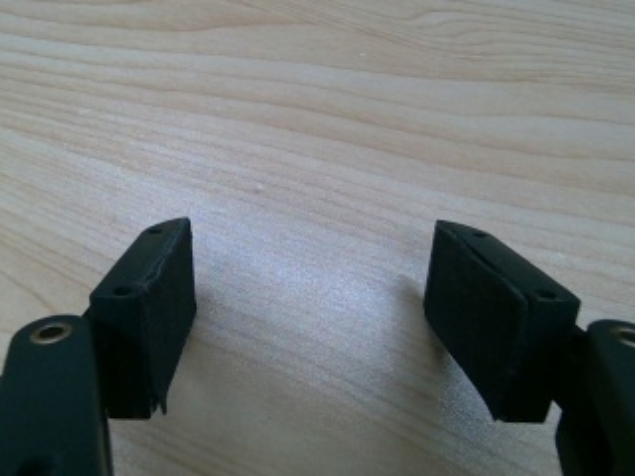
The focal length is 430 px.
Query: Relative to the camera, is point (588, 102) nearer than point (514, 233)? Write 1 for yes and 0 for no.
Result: 0
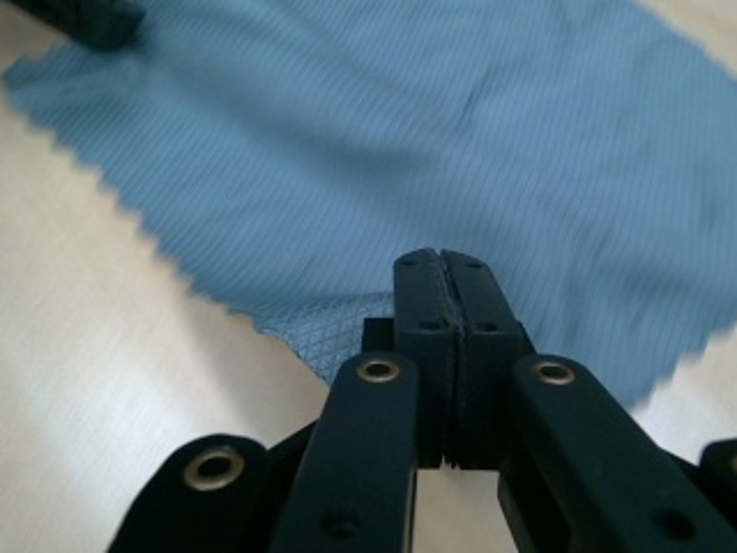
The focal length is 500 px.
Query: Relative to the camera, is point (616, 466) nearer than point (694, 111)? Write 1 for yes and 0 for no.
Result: 1
